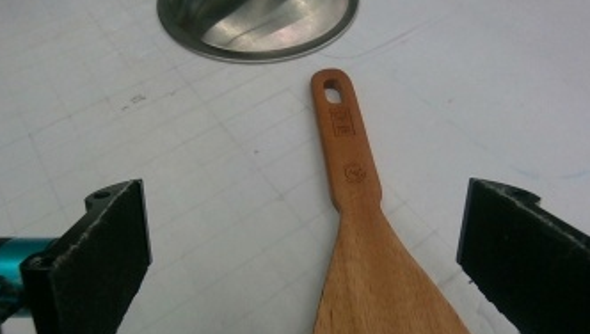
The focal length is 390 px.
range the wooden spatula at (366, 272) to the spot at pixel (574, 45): 22.0cm
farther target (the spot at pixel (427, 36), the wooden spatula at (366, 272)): The spot at pixel (427, 36)
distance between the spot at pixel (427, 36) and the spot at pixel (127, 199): 24.4cm
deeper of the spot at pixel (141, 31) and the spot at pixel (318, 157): The spot at pixel (141, 31)
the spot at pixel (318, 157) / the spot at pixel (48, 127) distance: 15.8cm
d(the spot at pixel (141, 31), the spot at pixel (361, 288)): 22.5cm
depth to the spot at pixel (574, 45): 26.9cm
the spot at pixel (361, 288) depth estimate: 16.2cm
